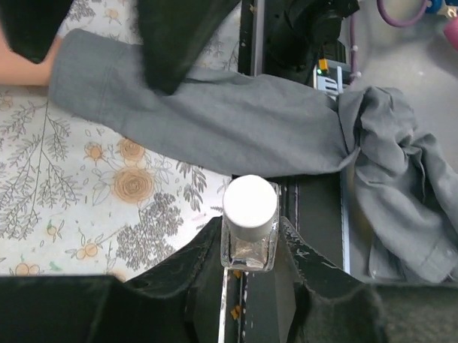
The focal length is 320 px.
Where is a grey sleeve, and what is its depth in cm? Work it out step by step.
Position in the image: (235, 121)
Edges: (51, 77), (353, 150)
Apparent size = √((353 - 51)² + (150 - 77)²) = 311 px
True size ≈ 31.6 cm
Depth = focal length · true size / apparent size = 320 · 31.6 / 311 = 32.5 cm
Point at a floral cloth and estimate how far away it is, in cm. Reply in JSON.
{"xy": [62, 202], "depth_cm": 32.4}
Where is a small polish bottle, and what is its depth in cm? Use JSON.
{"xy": [250, 197], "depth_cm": 9.2}
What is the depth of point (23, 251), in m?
0.304
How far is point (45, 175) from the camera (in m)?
0.326
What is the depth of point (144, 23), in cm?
8.4
